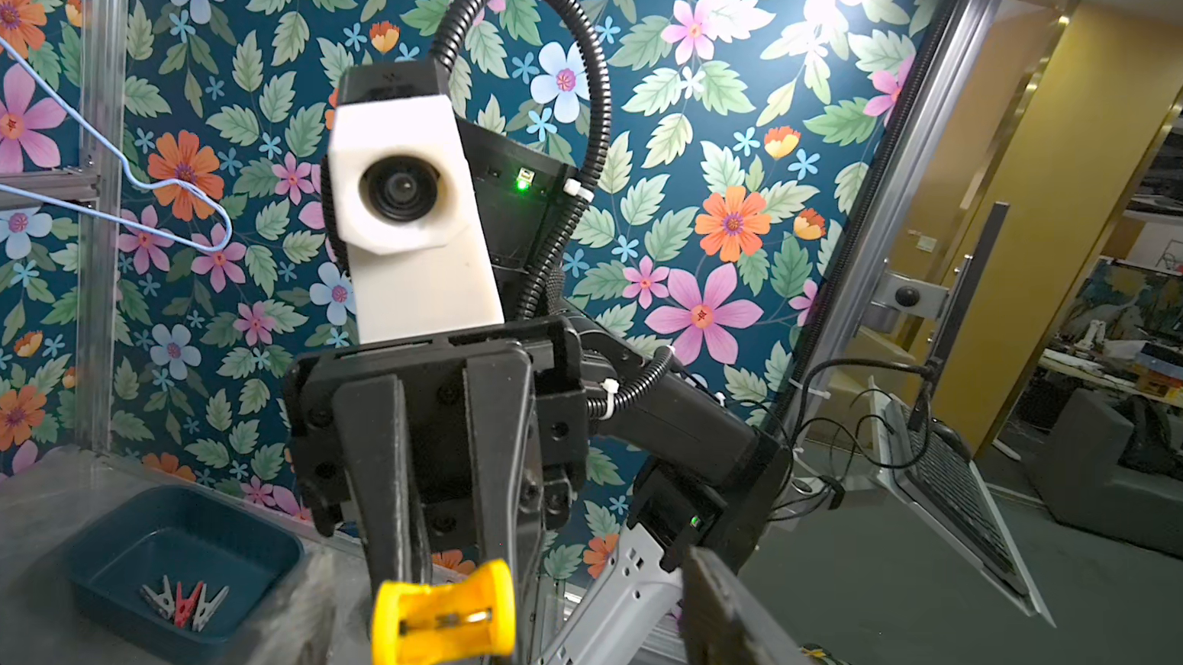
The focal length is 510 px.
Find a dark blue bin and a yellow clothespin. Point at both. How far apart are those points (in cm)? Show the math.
Dark blue bin: at (177, 534), depth ≈ 70.9 cm
Yellow clothespin: at (411, 616), depth ≈ 9.7 cm
Difference in the image plane ≈ 52.2 cm
Depth difference = 70.9 - 9.7 = 61.2 cm
Total distance = sqrt(difference in the image plane^2 + depth difference^2) = sqrt(52.2^2 + 61.2^2) = 80.4 cm
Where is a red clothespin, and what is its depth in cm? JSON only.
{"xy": [182, 600], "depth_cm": 63.0}
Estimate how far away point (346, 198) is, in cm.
14.6
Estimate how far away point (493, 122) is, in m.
0.640
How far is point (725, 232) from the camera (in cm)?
63.5
